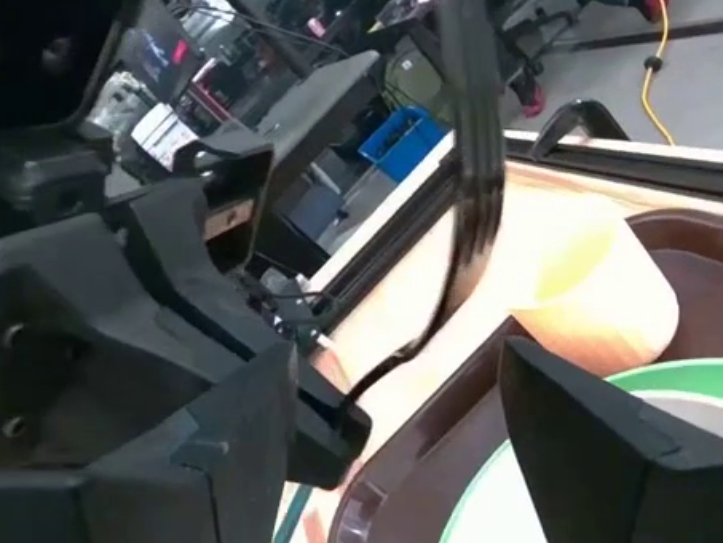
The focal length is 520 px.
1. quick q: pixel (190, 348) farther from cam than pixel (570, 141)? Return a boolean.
False
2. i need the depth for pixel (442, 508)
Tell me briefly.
Roughly 34.8 cm.
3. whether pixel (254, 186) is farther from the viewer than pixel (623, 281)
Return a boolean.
False
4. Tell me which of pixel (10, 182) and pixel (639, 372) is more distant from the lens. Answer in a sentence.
Pixel (639, 372) is farther.
